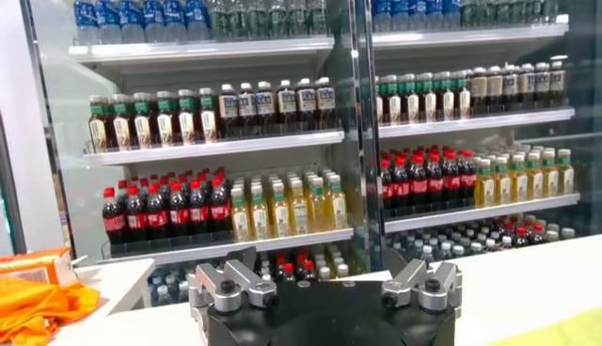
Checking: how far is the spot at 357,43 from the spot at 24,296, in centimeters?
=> 104.2 centimeters
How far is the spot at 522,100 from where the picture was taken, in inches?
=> 50.2 inches
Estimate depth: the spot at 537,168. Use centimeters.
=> 127.5 centimeters
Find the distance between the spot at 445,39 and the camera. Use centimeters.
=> 116.9 centimeters
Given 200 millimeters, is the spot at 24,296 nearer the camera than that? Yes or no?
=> No
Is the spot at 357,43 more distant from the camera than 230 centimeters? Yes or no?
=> No
